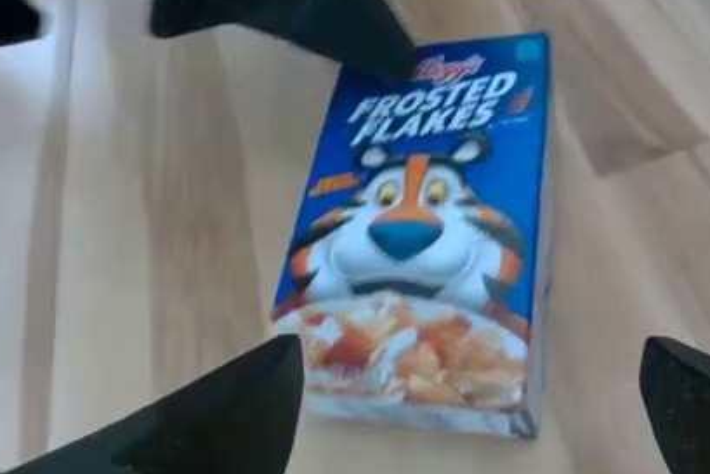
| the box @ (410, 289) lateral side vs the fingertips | left |
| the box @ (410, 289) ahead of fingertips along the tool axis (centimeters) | 4.3 |
